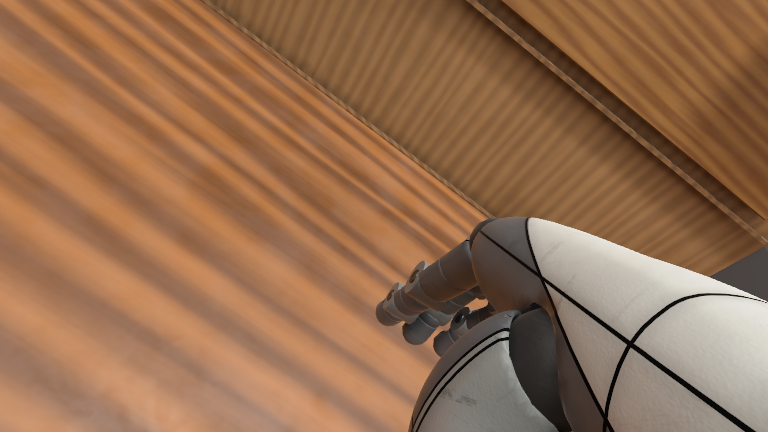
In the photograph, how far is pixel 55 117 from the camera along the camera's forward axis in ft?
1.167

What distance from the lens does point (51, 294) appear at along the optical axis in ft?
0.881

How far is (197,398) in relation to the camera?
0.906ft

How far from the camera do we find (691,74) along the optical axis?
108.1cm

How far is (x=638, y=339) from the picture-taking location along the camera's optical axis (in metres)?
0.060

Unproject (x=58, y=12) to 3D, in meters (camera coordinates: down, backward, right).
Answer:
(-0.221, -0.441, -0.354)

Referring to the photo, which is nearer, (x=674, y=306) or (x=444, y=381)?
(x=674, y=306)

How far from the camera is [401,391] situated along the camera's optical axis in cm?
36.9

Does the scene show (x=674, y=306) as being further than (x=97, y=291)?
No

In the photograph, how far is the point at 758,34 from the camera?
100.1cm

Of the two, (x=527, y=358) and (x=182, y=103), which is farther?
(x=182, y=103)

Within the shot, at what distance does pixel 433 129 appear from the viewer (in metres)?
1.392

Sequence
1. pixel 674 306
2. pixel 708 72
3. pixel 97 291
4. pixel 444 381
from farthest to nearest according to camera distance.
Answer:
pixel 708 72 → pixel 97 291 → pixel 444 381 → pixel 674 306

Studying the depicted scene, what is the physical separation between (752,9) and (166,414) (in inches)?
55.25

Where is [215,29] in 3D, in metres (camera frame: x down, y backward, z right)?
(-0.274, -0.596, -0.248)

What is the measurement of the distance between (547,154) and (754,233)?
656 mm

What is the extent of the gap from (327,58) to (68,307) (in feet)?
4.083

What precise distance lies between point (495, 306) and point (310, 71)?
1.423m

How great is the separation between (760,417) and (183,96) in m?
0.524

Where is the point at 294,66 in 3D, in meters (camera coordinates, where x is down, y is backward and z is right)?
(-0.511, -1.388, -0.306)

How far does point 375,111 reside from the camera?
1.416 metres

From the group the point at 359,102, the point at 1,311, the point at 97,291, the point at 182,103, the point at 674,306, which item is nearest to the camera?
the point at 674,306

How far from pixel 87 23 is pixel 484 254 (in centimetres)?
54.4
